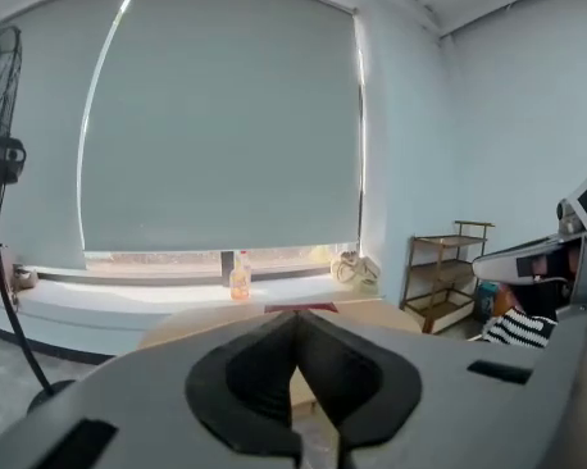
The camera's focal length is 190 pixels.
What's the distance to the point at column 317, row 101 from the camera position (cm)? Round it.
approximately 107cm
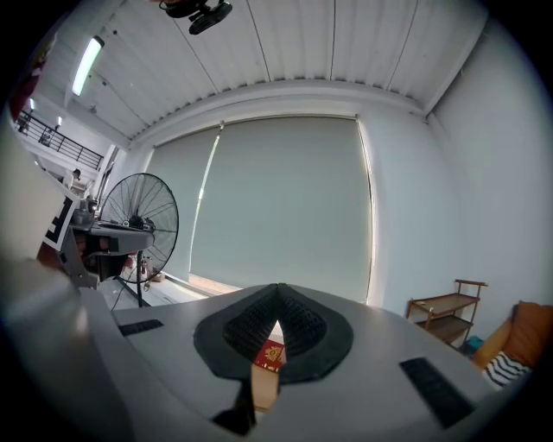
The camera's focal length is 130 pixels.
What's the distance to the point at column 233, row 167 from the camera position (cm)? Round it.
approximately 133cm
